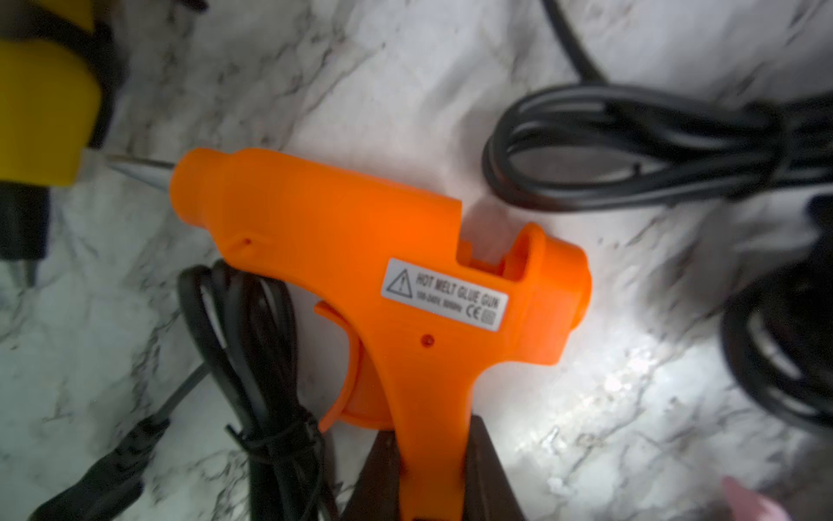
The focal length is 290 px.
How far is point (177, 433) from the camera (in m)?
0.105
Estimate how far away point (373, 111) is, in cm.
7.8
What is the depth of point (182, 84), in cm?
8.2
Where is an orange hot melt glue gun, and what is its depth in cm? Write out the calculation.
Position in the image: (435, 313)
Edge pixels: (170, 185), (478, 375)
Size in the image = √((478 - 170)² + (375 - 185)²) = 362 px
Actual size ≈ 9.1 cm
Depth = focal length · actual size / size in the image = 290 · 9.1 / 362 = 7.3 cm
